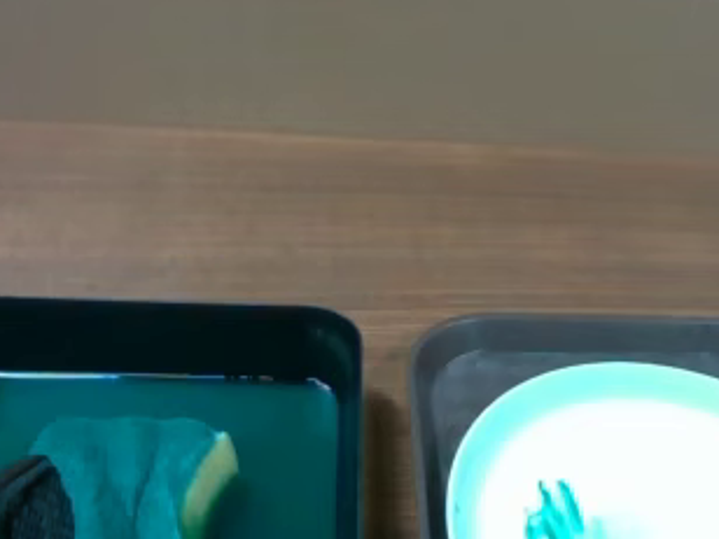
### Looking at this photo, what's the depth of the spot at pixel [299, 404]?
about 13.9 inches

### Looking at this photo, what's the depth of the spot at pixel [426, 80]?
about 22.8 inches

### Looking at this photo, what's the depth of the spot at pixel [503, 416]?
about 12.8 inches

